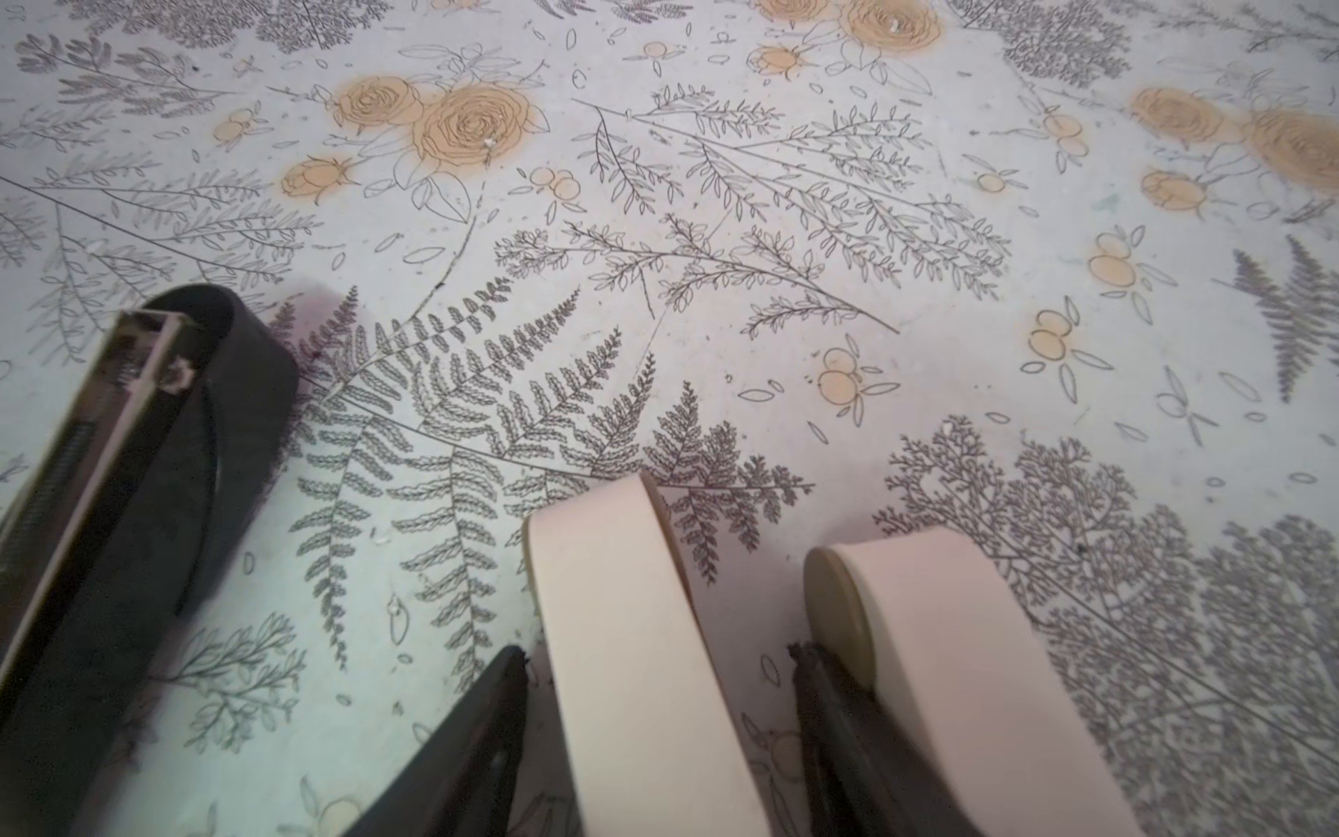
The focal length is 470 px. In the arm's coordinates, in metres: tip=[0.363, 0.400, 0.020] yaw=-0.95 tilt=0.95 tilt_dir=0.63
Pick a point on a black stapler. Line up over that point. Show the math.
Black stapler: pixel (123, 527)
Where the gripper would land: (656, 674)
Error right in the image ~ -0.099 m
Error up in the image ~ 0.024 m
Image right, in the arm's axes = (cos(yaw), sin(yaw)) = (cos(-0.95), sin(-0.95)) = (0.582, -0.813)
Image up, in the arm's axes = (-sin(yaw), cos(yaw)) = (0.813, 0.582)
Move = error right * image right + error up * image up = -0.099 * (0.582, -0.813) + 0.024 * (0.813, 0.582) = (-0.038, 0.094) m
Target = tip + move = (0.363, 0.400) + (-0.038, 0.094) = (0.325, 0.494) m
Distance to move = sqrt((-0.038)**2 + 0.094**2) = 0.101 m
Lined up already (within 0.02 m)? 0.101 >= 0.02, so no
